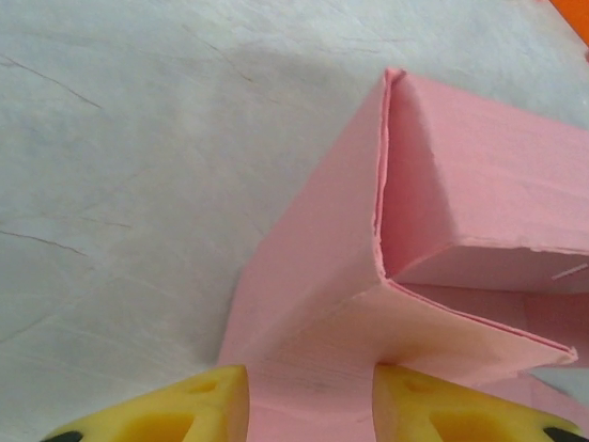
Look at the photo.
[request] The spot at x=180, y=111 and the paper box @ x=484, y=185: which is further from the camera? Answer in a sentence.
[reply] The spot at x=180, y=111 is farther.
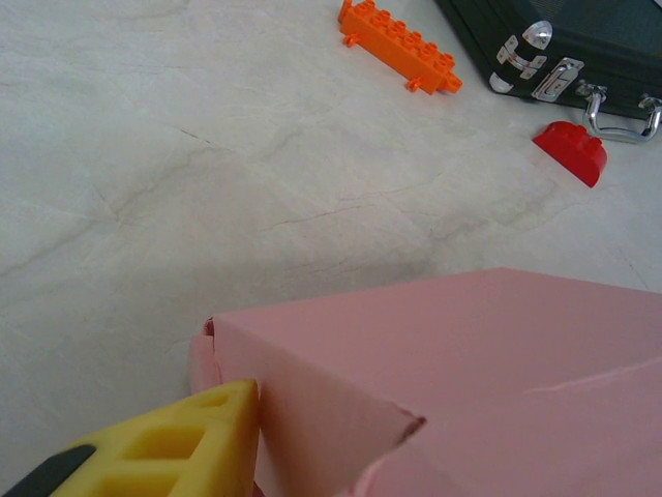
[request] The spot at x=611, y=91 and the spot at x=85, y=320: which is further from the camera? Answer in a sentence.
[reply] The spot at x=611, y=91 is farther.
